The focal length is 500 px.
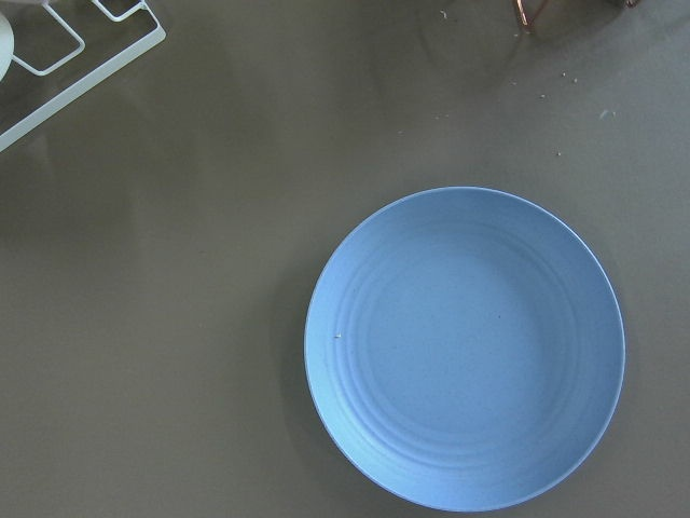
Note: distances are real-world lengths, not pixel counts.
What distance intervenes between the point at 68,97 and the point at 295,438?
0.318 m

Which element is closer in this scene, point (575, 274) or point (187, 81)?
point (575, 274)

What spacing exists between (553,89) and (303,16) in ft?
0.686

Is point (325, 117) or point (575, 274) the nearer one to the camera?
point (575, 274)

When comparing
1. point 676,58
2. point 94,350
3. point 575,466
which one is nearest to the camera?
point 575,466

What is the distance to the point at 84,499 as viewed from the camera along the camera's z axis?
36.4cm

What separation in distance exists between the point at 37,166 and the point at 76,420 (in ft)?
0.648

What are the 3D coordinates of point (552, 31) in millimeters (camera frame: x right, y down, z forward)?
(168, -186, 405)

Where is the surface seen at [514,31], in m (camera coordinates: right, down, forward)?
(0.137, -0.186, 0.405)

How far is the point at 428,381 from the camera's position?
37.2 cm

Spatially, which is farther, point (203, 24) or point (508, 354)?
point (203, 24)

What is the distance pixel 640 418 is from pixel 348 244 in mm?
252

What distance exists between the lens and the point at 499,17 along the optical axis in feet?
1.333

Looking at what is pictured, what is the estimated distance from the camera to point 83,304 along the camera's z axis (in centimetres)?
38.0

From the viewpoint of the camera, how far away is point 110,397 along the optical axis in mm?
372

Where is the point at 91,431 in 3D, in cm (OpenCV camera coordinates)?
(-18.8, 12.5, 36.9)

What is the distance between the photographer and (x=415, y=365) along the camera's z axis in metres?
0.374

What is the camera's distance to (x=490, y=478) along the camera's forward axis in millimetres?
356

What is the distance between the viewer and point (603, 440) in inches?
14.54

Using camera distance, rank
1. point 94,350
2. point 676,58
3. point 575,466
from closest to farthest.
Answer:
point 575,466 → point 94,350 → point 676,58

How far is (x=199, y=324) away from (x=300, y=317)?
76mm

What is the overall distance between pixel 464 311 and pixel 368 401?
0.099 metres

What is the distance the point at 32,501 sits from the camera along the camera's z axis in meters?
0.364
